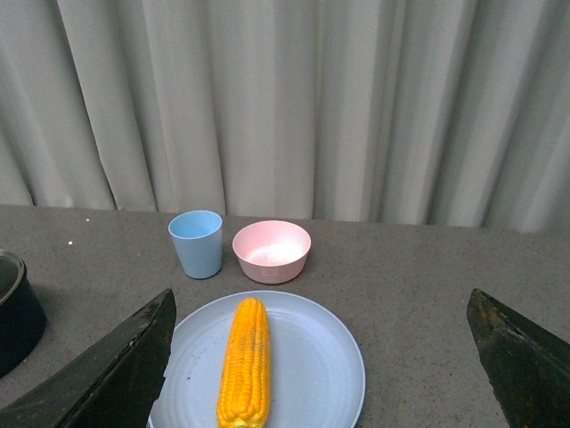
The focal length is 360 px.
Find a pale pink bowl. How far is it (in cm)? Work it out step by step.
Location: (272, 247)
Opposite edges: (234, 252), (307, 252)
Apparent size = 307 − 234 = 73 px
Physical size ≈ 11.1 cm
Depth = focal length × physical size ÷ apparent size = 360 × 11.1 ÷ 73 = 54.7 cm
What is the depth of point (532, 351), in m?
0.076
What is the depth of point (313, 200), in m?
0.686
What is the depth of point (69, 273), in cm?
55.3
